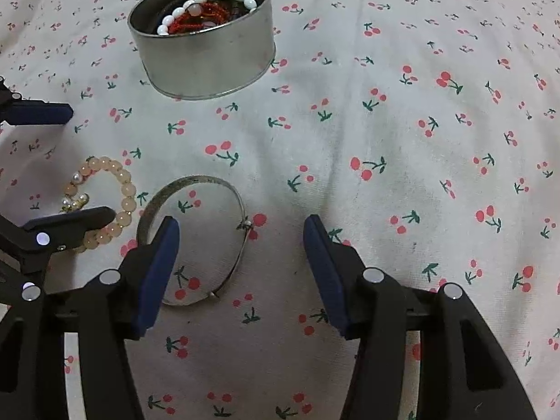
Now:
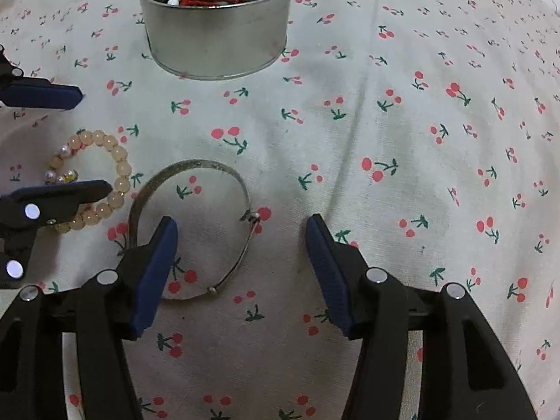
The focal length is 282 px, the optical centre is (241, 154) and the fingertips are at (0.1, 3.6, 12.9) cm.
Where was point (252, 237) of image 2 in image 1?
[247, 243]
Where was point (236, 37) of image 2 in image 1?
[223, 56]
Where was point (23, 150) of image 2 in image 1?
[40, 180]
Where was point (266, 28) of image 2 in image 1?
[251, 43]
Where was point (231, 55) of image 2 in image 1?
[220, 73]
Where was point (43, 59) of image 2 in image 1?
[51, 92]
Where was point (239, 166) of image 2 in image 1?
[232, 178]
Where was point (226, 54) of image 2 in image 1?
[216, 73]
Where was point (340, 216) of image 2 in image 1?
[332, 216]
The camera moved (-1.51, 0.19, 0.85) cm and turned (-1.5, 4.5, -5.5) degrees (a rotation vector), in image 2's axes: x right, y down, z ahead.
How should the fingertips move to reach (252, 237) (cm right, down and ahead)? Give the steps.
Match in image 1: (247, 243)
Lens distortion: small
Without the rotation = (247, 243) rotated by (1.5, -4.5, 5.5) degrees = (217, 234)
Disparity in x = 217 - 252 = -35 px
Pixels from centre = 217 - 241 = -24 px
Depth = (focal length * move right - pixels from centre * move ahead) / disparity = (282 * (-1.51) - (-24) * 0.85) / (-35) = (-425.82 - (-20.4)) / (-35) = -405.42 / (-35) = 11.6 cm
Right of the camera = (x - centre x) * depth / focal length = (252 - 241) * 11.6 / 282 = 0.5 cm
Down from the camera = (y - centre y) * depth / focal length = (237 - 154) * 11.6 / 282 = 3.4 cm
From the fingertips = (right, down, depth) - fingertips = (0.5, 3.4, 11.6) - (0.1, 3.6, 12.9) = (0.4, -0.2, -1.3) cm
Between the fingers? yes
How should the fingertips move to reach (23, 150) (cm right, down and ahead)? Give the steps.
Match in image 1: (40, 180)
Lens distortion: too large to triangulate
Estimated depth ≈ 14.2 cm
Right of the camera ≈ -14.1 cm
Down from the camera ≈ -0.3 cm
From the fingertips = (right, down, depth) - fingertips = (-14.1, -0.3, 14.2) - (0.1, 3.6, 12.9) = (-14.2, -3.9, 1.3) cm
Between the fingers? no
